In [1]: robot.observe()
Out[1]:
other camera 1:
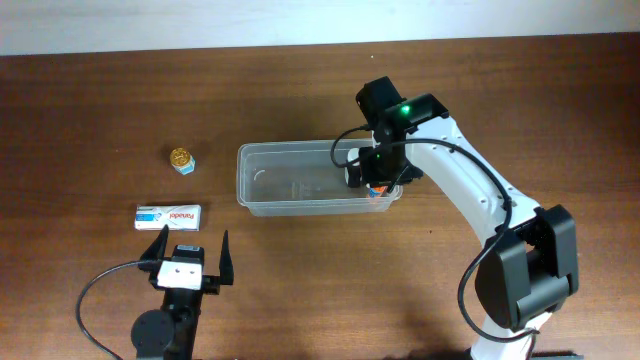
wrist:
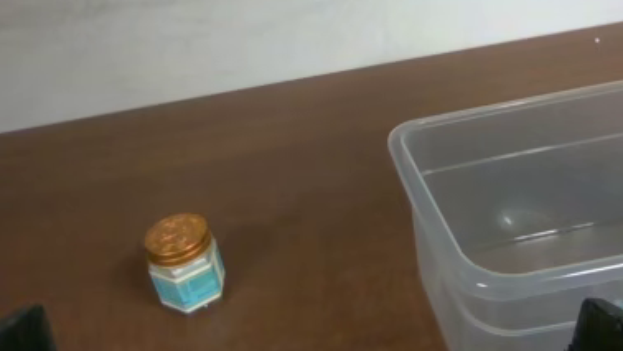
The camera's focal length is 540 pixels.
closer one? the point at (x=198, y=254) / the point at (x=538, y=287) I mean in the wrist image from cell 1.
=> The point at (x=538, y=287), I think.
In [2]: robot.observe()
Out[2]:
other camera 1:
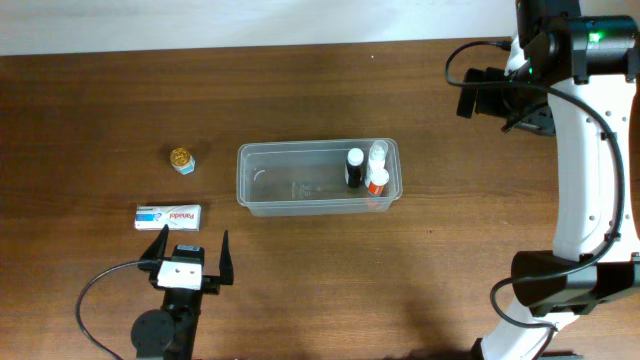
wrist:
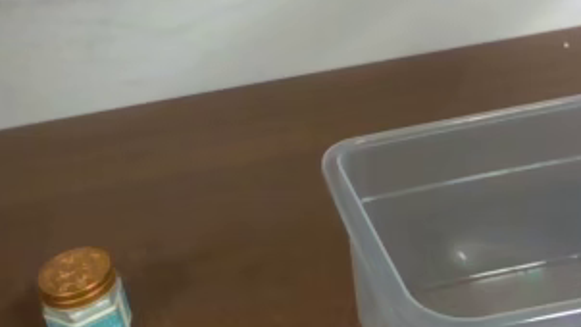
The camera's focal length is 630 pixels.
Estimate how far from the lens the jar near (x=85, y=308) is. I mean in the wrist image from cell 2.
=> It's 30.7 centimeters away.
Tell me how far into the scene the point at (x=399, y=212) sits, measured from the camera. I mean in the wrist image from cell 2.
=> It's about 32.7 centimeters away.
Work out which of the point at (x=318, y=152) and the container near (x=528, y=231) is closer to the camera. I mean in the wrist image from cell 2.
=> The container near (x=528, y=231) is the nearer one.
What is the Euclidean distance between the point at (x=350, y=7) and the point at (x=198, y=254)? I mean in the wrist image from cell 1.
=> The distance is about 36.6 centimeters.
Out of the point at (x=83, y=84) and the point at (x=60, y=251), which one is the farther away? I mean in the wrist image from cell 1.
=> The point at (x=83, y=84) sits farther back.
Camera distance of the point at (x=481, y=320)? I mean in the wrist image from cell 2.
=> I'd estimate 20.1 centimeters.
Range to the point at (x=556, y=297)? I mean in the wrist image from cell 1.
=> 20.0 centimeters, roughly.
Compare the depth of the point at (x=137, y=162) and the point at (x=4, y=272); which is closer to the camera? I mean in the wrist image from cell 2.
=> I'd say the point at (x=4, y=272).
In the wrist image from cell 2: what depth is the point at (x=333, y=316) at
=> Around 34.3 centimeters.
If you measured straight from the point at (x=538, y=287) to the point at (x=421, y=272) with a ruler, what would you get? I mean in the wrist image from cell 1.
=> 13.6 centimeters or so.
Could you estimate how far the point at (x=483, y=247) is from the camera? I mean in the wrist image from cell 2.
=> That's 34.9 centimeters.
